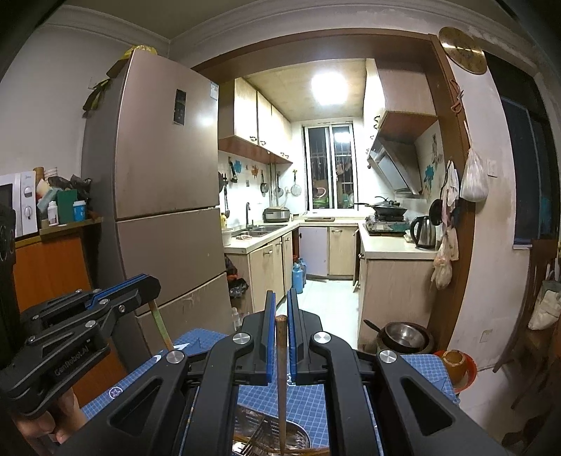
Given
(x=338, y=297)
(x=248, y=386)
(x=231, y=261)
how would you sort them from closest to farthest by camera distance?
(x=248, y=386)
(x=231, y=261)
(x=338, y=297)

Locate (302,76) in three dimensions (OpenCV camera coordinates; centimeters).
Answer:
(22.0, -158.4, 167.4)

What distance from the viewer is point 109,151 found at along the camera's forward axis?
550 millimetres

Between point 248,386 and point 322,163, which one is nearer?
point 248,386

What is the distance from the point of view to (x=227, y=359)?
2.62 inches

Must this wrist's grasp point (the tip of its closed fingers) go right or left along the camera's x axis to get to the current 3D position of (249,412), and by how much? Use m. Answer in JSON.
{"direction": "left", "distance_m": 0.043}

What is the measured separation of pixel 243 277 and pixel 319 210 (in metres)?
2.043

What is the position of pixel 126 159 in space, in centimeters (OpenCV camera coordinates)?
(-52.2, -27.2, 56.3)

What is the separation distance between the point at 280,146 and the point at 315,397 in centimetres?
271.1

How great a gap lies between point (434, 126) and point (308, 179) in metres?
2.318

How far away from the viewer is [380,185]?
108.83 inches

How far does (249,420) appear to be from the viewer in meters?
0.230

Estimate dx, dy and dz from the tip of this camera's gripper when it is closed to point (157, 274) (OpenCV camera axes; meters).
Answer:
(-0.463, 0.097, 0.590)

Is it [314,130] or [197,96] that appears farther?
[314,130]

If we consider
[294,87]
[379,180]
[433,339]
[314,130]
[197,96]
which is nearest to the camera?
[197,96]

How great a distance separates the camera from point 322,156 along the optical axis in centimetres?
312.9

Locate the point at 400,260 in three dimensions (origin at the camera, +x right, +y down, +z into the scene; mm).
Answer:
(745, 132, 1175)

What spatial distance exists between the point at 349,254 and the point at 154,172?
2.464 meters

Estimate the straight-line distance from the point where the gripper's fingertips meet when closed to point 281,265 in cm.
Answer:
209.2

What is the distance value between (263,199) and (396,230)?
195.3 cm

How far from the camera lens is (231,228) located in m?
2.256

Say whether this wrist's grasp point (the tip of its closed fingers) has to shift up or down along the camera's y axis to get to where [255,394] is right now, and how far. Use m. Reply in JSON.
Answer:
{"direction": "down", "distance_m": 0.303}

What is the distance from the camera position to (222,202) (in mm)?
2127

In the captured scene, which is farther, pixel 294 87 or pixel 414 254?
pixel 294 87

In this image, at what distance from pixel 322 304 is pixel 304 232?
1.022 meters

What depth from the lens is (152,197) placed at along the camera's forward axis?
68.4 cm

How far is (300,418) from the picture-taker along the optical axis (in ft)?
1.012
